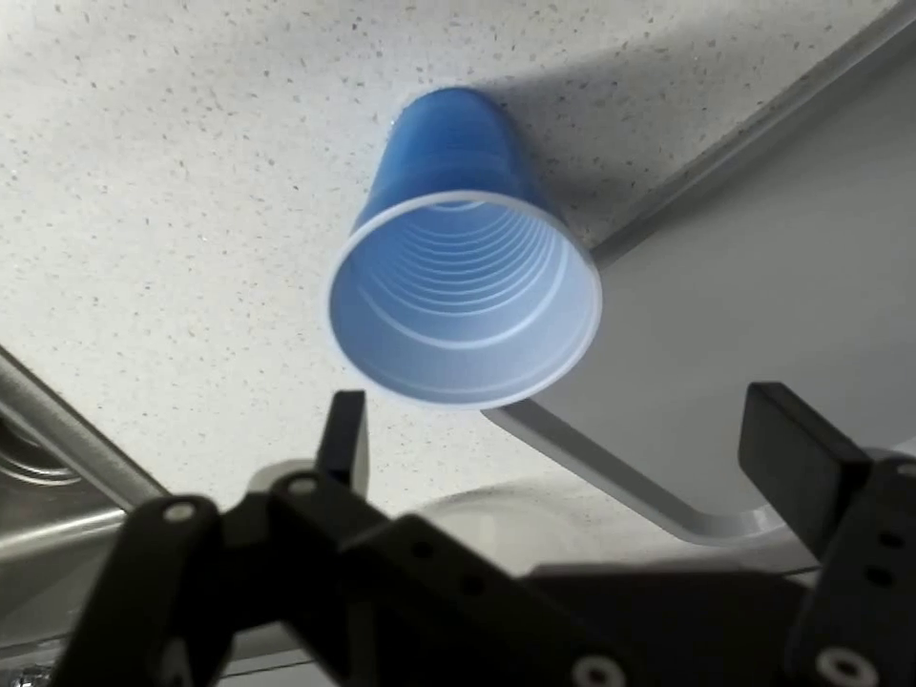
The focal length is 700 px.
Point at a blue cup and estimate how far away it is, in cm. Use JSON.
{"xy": [467, 280], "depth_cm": 29.1}
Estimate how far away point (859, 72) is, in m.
0.289
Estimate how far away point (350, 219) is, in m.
0.341
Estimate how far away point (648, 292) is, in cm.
36.9
